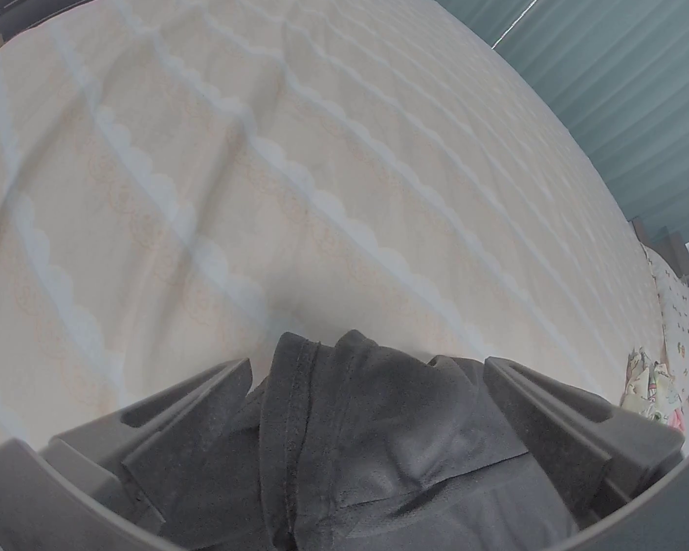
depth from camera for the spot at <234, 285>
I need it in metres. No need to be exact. 0.13
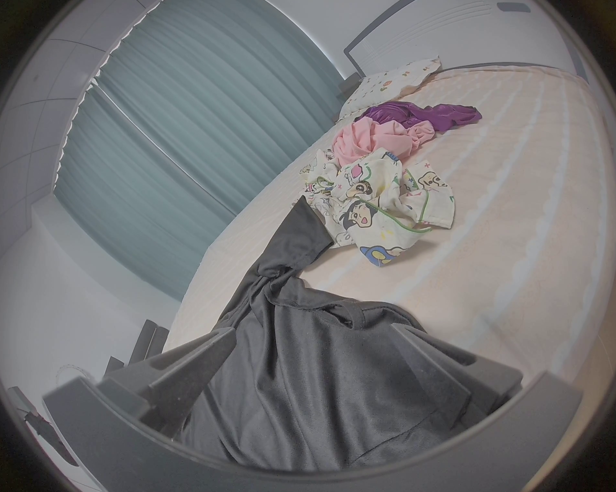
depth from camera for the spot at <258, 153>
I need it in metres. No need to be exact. 1.37
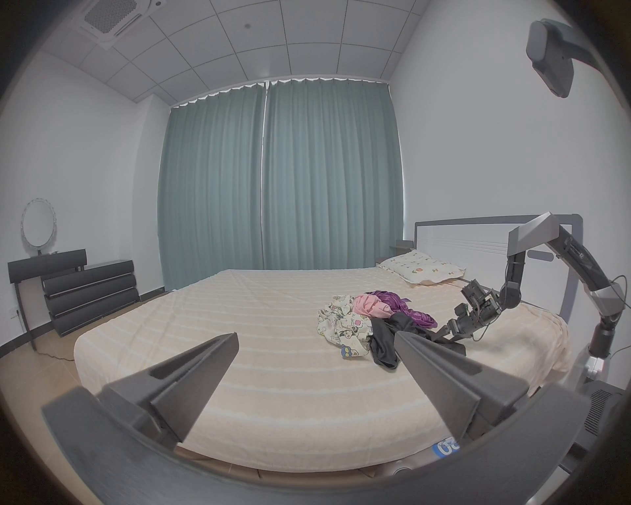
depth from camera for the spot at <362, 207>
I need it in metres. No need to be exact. 1.90
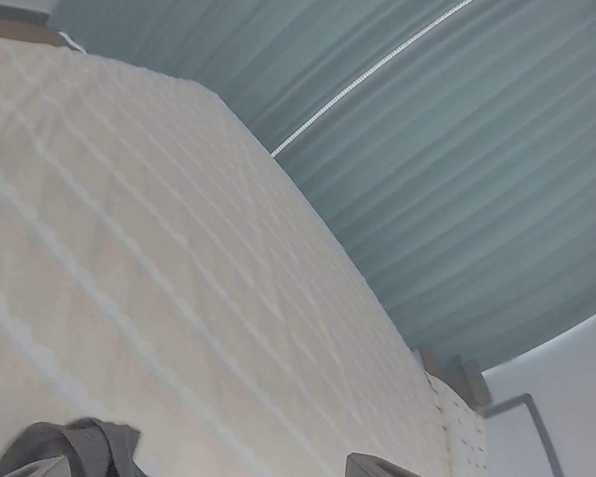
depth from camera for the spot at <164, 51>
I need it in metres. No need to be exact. 1.37
